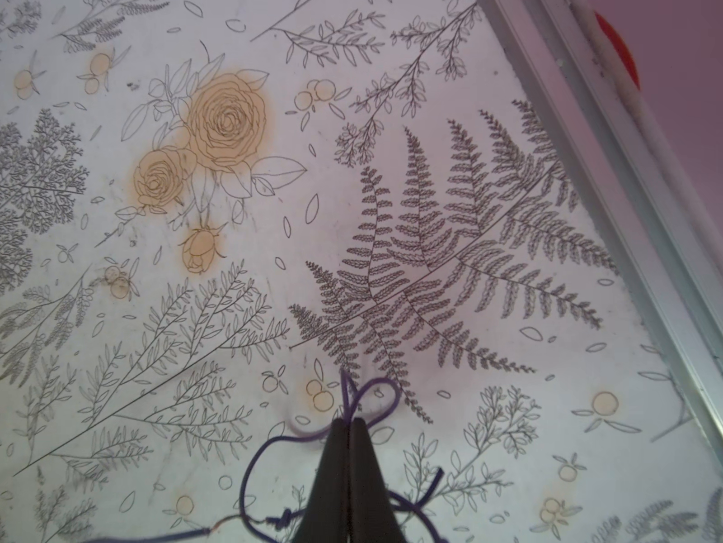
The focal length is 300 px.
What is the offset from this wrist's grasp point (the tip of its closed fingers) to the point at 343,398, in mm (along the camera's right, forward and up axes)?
(-4, 32, 0)

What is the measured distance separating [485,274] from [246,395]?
11.2cm

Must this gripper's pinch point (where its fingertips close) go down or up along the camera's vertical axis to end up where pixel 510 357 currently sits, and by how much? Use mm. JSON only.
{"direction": "up", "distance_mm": 18}

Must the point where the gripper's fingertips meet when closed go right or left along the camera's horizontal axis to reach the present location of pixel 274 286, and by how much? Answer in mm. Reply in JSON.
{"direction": "left", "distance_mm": 35}

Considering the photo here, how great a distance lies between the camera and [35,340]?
0.147 meters

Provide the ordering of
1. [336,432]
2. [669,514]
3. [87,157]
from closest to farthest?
[336,432] < [669,514] < [87,157]

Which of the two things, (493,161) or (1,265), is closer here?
(493,161)

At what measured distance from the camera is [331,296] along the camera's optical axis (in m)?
0.130

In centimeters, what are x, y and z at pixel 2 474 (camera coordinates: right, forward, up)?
(-18.1, 14.7, -9.5)

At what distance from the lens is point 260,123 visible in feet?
0.448

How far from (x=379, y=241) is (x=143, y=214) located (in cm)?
11.5

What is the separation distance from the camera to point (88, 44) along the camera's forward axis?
5.88 inches

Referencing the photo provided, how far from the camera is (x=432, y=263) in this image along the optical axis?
0.412ft

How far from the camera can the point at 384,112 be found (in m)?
0.130

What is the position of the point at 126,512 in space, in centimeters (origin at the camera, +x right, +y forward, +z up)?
(-10.9, 13.8, -10.4)

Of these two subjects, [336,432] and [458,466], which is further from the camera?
[458,466]

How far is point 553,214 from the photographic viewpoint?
12.1cm

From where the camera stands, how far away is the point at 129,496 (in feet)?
0.453

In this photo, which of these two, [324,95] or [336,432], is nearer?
[336,432]

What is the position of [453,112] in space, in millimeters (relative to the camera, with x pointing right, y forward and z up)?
(38, 127, 61)

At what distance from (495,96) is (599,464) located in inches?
5.37

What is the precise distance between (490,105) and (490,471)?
0.135 m

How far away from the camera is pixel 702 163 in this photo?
0.463 feet

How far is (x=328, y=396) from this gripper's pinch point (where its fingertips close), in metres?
0.034

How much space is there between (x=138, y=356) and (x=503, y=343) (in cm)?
16.2

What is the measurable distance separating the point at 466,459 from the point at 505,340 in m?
0.046

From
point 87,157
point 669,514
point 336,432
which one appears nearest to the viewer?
point 336,432
